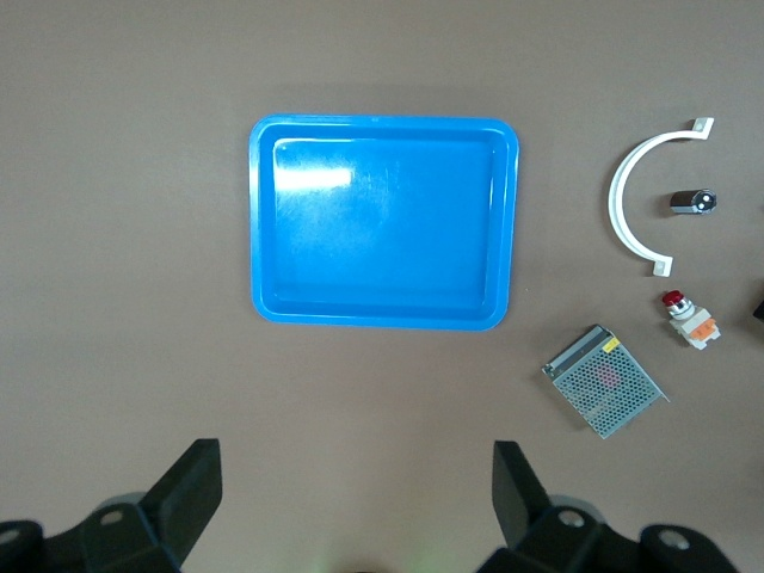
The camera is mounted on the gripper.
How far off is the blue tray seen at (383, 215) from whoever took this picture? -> 0.611 m.
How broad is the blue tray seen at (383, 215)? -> 0.335 m.
